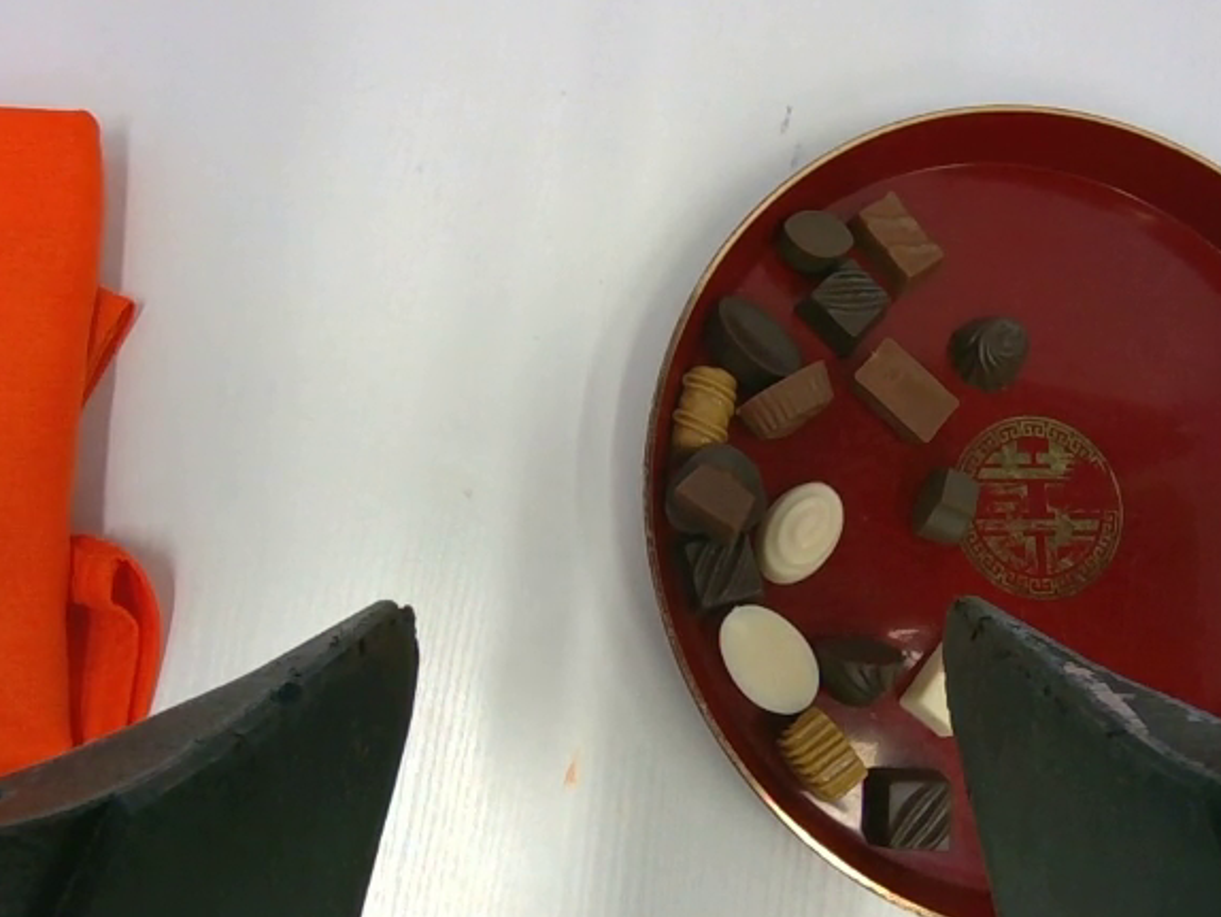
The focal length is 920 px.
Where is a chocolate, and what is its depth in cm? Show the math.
Pixel: (902, 392)
Edge pixels: (867, 360), (939, 426)
Size in pixels = √((939 − 867)² + (426 − 360)²) = 98 px
Real size ≈ 3.5 cm
Depth = focal length × real size / size in pixels = 920 × 3.5 / 98 = 32.9 cm
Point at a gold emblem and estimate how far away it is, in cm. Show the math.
Pixel: (1041, 543)
Edge pixels: (1039, 417), (1044, 596)
Size in pixels = √((1044 − 1039)² + (596 − 417)²) = 179 px
Real size ≈ 6.8 cm
Depth = focal length × real size / size in pixels = 920 × 6.8 / 179 = 34.9 cm
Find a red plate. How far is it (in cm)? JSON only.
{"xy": [1209, 409], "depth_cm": 36.4}
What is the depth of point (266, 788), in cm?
9.5
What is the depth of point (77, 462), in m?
0.306
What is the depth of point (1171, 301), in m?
0.369
